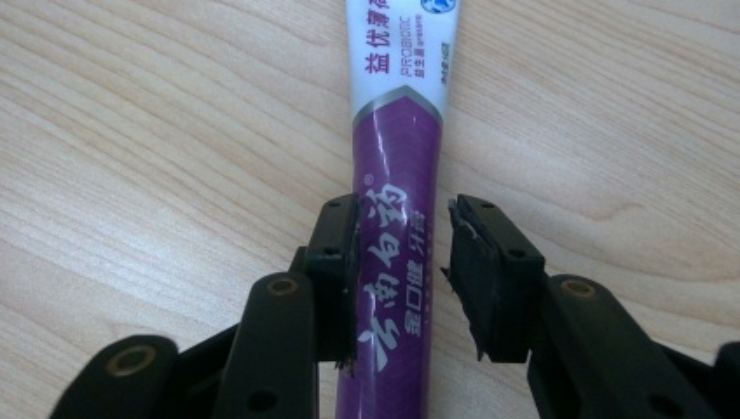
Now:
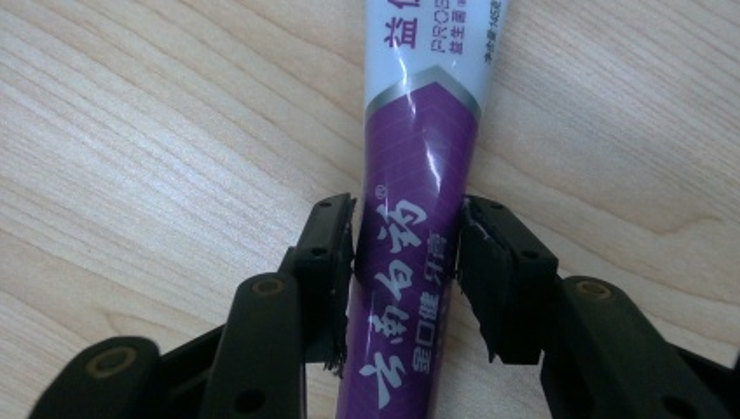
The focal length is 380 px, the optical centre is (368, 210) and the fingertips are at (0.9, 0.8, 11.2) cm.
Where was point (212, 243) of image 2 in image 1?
[218, 250]
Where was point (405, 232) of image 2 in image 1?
[390, 210]
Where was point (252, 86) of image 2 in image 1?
[256, 115]
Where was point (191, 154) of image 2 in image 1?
[201, 171]
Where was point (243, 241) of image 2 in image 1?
[248, 247]
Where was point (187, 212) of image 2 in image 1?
[196, 221]
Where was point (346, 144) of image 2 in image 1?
[336, 158]
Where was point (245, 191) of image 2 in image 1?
[249, 201]
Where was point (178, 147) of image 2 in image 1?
[191, 165]
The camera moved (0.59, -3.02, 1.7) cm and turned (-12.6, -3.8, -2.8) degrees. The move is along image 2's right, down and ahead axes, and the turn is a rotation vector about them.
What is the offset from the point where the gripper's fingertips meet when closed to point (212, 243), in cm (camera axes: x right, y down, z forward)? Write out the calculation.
Same point in image 1: (218, 250)
Lens distortion: small
With the camera's turn undone = (218, 250) rotated by (12.6, 3.8, 2.8) degrees = (246, 159)
Parallax in y = 159 − 243 = -84 px
Pixels from centre = 159 − 210 = -51 px
Depth = (focal length × move down − pixels from centre × move ahead) / parallax = (380 × (-3.02) − (-51) × 1.7) / (-84) = (-1147.6 − (-86.7)) / (-84) = -1060.9 / (-84) = 12.6 cm
Right of the camera = (x − centre x) × depth / focal length = (212 − 368) × 12.6 / 380 = -5.2 cm
Down from the camera = (y − centre y) × depth / focal length = (243 − 210) × 12.6 / 380 = 1.1 cm
From the fingertips = (right, down, depth) − fingertips = (-5.2, 1.1, 12.6) − (0.9, 0.8, 11.2) = (-6.1, 0.3, 1.4) cm
Between the fingers? no
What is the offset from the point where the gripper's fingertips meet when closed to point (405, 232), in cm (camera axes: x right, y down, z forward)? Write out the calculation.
Same point in image 1: (390, 210)
Lens distortion: small
With the camera's turn undone = (390, 210) rotated by (12.6, 3.8, 2.8) degrees = (418, 127)
Parallax in y = 127 − 232 = -105 px
Pixels from centre = 127 − 210 = -83 px
Depth = (focal length × move down − pixels from centre × move ahead) / parallax = (380 × (-3.02) − (-83) × 1.7) / (-105) = (-1147.6 − (-141.1)) / (-105) = -1006.5 / (-105) = 9.6 cm
Right of the camera = (x − centre x) × depth / focal length = (405 − 368) × 9.6 / 380 = 0.9 cm
Down from the camera = (y − centre y) × depth / focal length = (232 − 210) × 9.6 / 380 = 0.6 cm
From the fingertips = (right, down, depth) − fingertips = (0.9, 0.6, 9.6) − (0.9, 0.8, 11.2) = (0.0, -0.2, -1.6) cm
Between the fingers? yes
